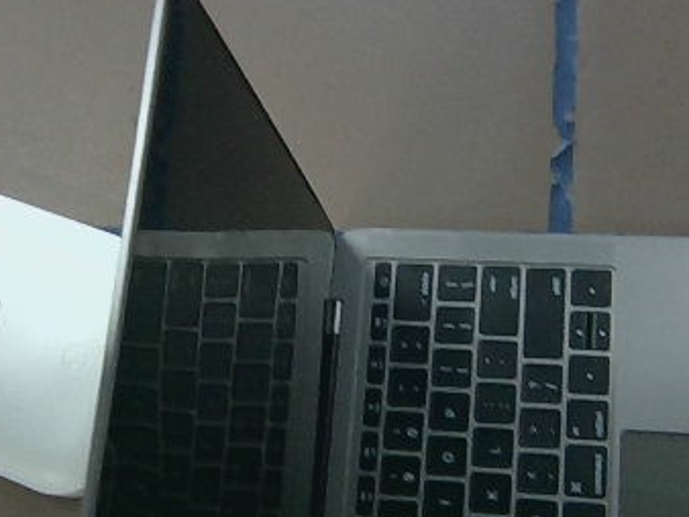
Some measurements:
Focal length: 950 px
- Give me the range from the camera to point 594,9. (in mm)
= 457
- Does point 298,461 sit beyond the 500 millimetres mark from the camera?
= Nope.
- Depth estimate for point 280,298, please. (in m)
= 0.345
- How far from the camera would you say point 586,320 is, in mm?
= 407
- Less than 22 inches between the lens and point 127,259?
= Yep.
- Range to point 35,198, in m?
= 0.464
